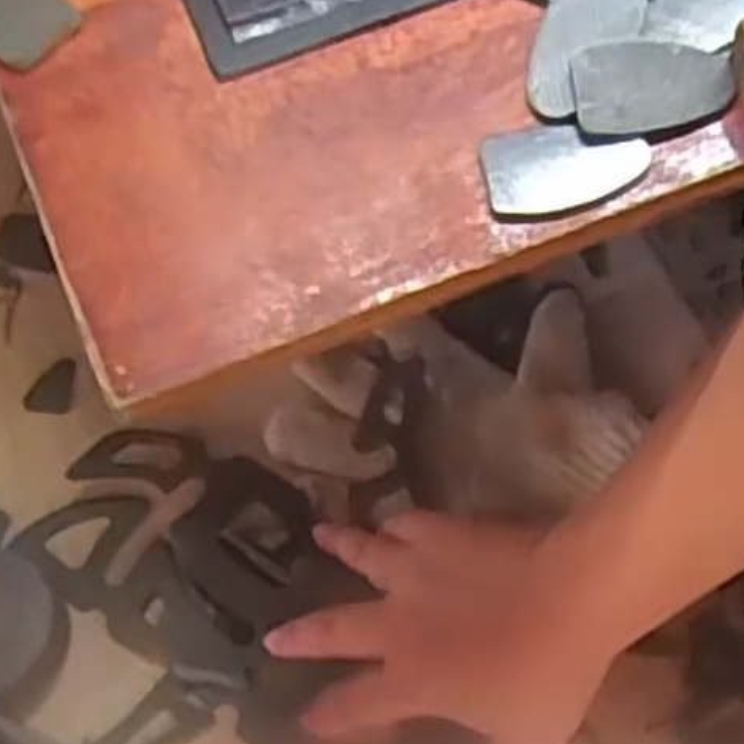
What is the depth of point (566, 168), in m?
0.35
